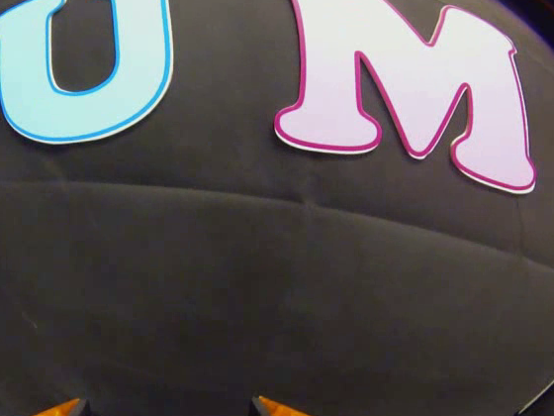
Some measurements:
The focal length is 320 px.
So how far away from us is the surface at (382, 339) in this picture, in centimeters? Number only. 36.5
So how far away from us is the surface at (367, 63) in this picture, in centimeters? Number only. 30.1
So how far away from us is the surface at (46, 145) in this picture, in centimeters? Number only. 34.3
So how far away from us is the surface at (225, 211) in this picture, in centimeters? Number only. 35.0
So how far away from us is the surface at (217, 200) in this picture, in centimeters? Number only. 34.8
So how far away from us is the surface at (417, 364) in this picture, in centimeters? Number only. 36.6
